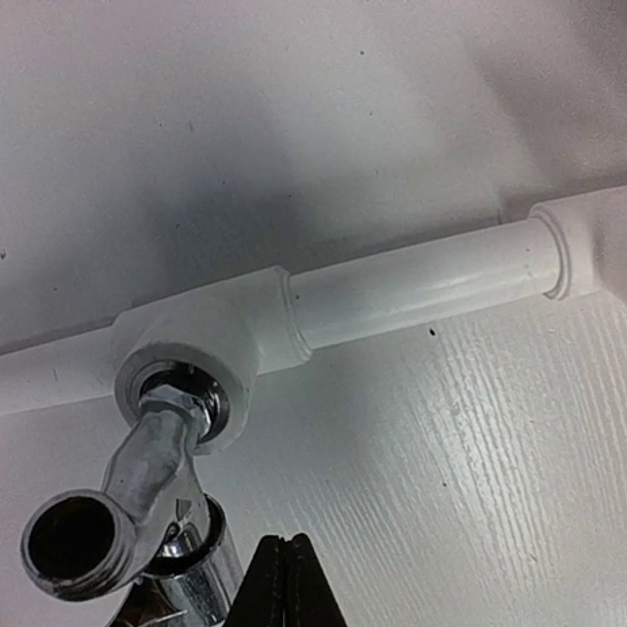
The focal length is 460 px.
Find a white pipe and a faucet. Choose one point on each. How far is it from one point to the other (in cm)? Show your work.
White pipe: pixel (405, 287), depth ≈ 13.7 cm
Faucet: pixel (129, 545), depth ≈ 6.2 cm
Difference in the image plane ≈ 7.4 cm
Depth difference = 13.7 - 6.2 = 7.5 cm
Straight-line distance = √(difference in the image plane² + depth difference²) = √(7.4² + 7.5²) = 10.5 cm
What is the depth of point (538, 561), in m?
0.157
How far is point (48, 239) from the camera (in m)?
0.183
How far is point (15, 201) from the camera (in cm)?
18.5
